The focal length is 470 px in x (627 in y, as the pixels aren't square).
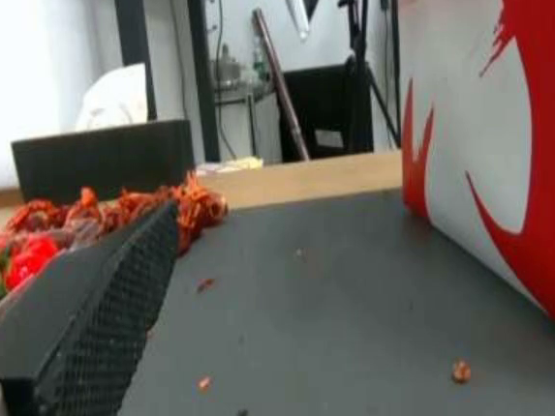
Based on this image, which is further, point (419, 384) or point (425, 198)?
point (425, 198)

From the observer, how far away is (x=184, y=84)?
1245mm

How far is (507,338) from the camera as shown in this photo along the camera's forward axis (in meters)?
0.233

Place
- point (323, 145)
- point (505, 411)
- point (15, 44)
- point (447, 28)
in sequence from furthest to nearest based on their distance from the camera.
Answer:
1. point (323, 145)
2. point (15, 44)
3. point (447, 28)
4. point (505, 411)

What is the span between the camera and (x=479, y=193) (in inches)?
11.14

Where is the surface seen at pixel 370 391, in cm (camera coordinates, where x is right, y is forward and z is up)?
(4.5, 22.1, -6.5)

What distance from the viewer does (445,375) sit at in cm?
21.8

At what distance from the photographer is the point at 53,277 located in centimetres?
9.6

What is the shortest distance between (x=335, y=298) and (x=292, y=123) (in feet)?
7.251

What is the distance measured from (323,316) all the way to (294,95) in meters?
2.323

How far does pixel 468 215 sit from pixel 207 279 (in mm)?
199

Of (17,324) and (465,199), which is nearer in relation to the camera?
(17,324)

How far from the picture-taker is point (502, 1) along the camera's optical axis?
233 millimetres

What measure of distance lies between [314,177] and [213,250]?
0.238m

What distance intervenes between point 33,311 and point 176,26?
3.944 feet

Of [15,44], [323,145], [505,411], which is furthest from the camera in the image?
[323,145]

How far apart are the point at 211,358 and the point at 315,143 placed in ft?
7.597

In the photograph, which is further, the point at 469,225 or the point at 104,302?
the point at 469,225

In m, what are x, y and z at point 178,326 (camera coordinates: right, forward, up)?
(-0.062, 0.312, -0.057)

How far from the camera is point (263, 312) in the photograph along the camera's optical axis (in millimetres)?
310

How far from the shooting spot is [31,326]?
0.085 m

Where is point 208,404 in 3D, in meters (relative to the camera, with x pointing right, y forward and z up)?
(-0.032, 0.234, -0.071)

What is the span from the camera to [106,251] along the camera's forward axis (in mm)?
101
